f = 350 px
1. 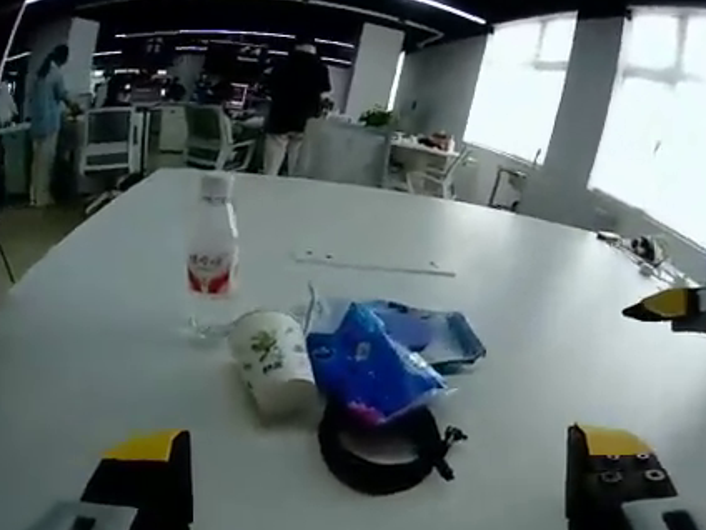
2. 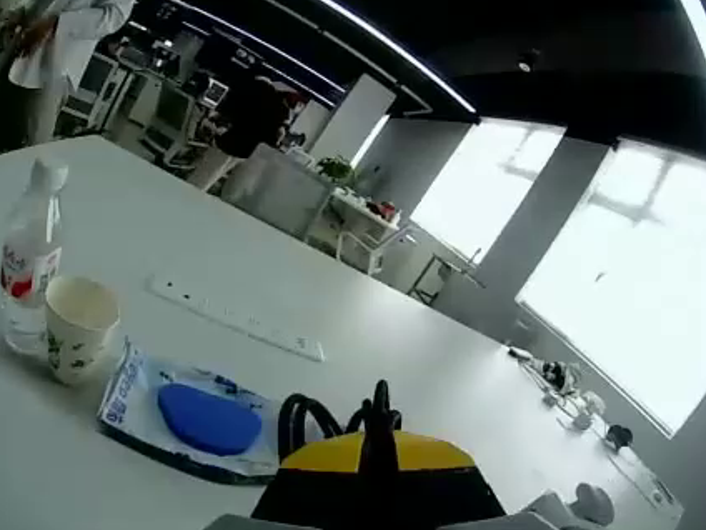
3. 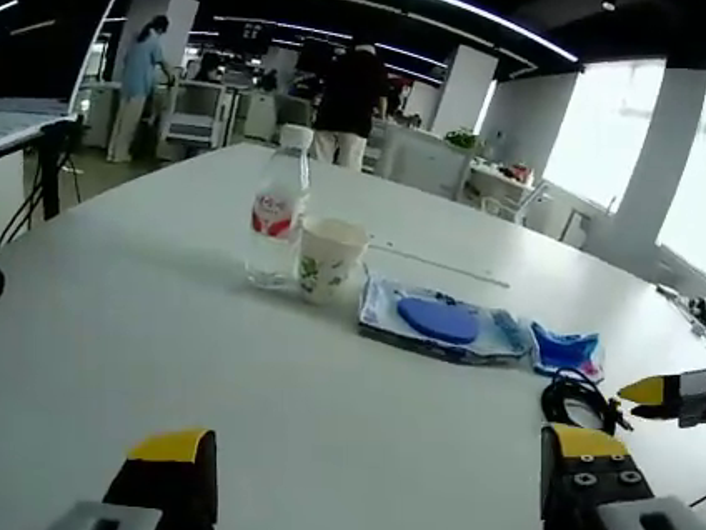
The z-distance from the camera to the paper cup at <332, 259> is 36 cm.
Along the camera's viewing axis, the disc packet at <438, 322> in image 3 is 40 cm out.
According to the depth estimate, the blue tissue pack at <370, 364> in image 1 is 32 cm from the camera.
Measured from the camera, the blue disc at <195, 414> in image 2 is 29 cm away.
